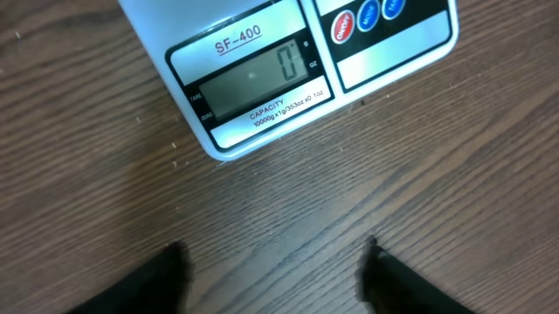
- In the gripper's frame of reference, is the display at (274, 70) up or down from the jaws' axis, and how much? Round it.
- up: 5cm
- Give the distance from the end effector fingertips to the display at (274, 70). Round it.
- 9cm
